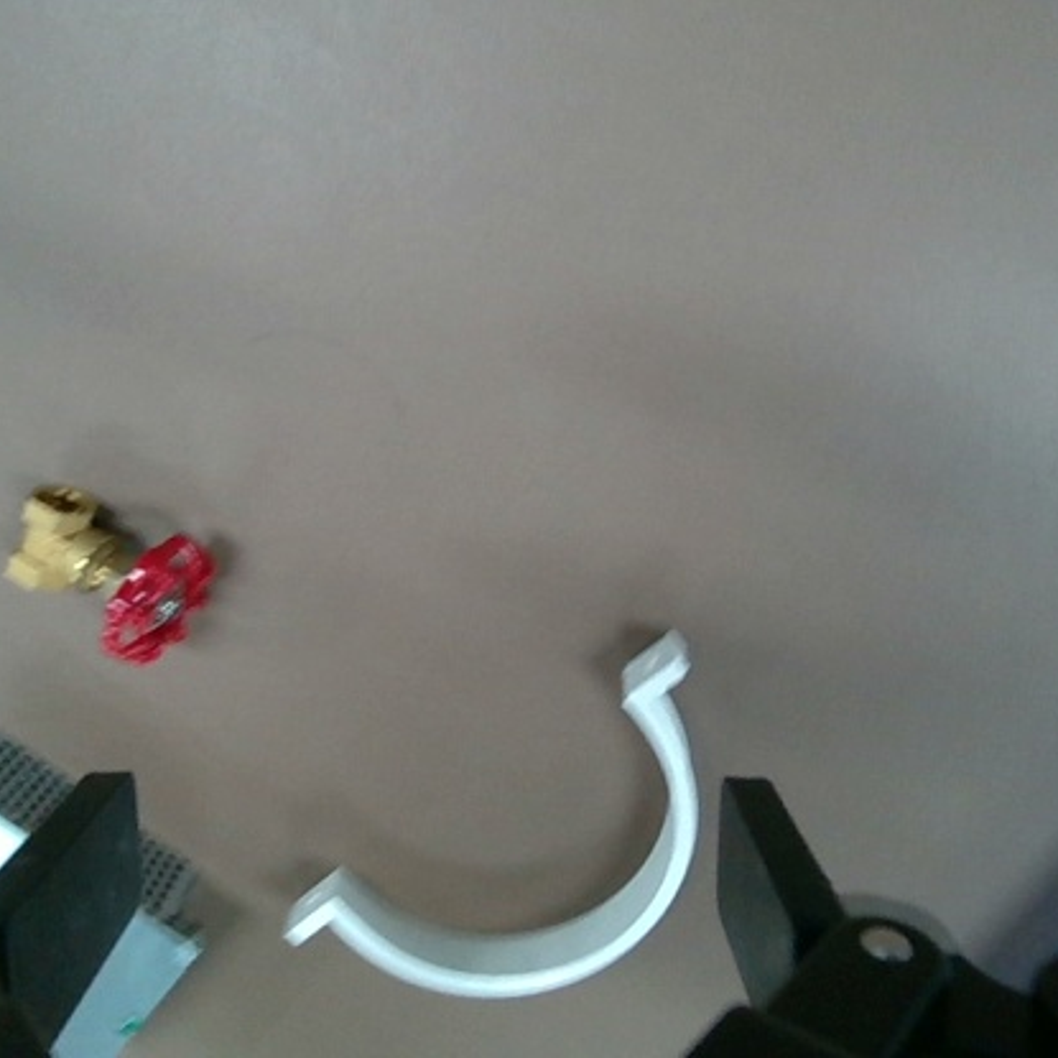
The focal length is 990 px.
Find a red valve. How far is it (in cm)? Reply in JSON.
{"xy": [161, 592], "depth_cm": 35.2}
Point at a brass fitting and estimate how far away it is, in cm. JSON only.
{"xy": [70, 554], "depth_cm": 36.6}
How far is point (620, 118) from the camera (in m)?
0.341
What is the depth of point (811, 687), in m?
0.386
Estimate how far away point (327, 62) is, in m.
0.343
